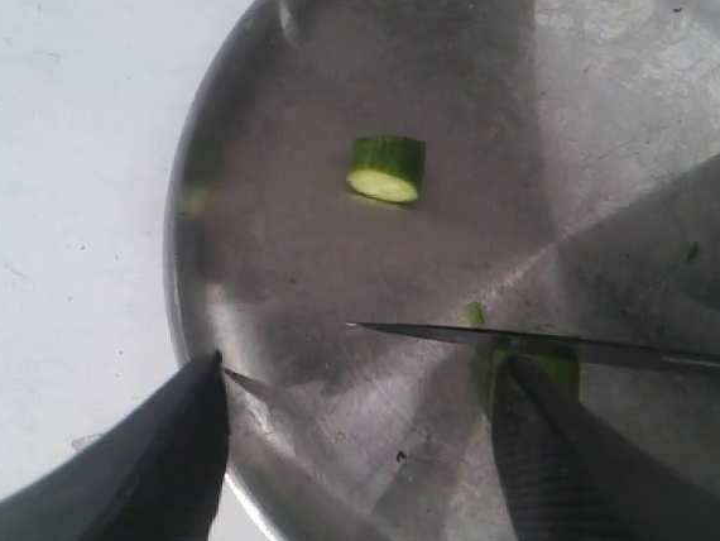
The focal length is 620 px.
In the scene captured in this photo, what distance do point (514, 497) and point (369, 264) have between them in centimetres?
9.8

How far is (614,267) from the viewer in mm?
198

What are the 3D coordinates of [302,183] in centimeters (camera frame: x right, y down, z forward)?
(-1.8, -2.8, 19.6)

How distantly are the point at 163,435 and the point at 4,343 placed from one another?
0.502ft

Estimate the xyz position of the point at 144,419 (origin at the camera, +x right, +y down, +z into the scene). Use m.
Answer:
(-0.031, 0.021, 0.091)

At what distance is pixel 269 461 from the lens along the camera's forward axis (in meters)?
0.188

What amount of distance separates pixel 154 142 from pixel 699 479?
20.8 cm

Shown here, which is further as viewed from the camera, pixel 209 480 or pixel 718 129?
pixel 718 129

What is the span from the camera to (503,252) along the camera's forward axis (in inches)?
7.82

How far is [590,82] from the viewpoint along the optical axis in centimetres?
20.0

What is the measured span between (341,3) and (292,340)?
4.35 inches

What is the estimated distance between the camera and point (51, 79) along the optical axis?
225 mm

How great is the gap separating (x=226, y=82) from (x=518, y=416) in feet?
0.465

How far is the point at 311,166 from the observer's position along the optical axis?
197mm

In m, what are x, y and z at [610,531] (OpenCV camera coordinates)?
(0.028, 0.029, 0.073)

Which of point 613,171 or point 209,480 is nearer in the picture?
point 209,480

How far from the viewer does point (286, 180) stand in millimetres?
196

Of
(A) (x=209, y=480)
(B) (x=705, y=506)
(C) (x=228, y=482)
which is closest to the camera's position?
(B) (x=705, y=506)

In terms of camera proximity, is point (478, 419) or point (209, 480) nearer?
point (209, 480)

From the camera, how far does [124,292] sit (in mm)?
215

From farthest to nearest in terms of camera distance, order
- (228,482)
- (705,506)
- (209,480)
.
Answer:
(228,482) → (209,480) → (705,506)

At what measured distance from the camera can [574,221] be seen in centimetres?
19.9

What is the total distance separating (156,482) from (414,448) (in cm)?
12.1
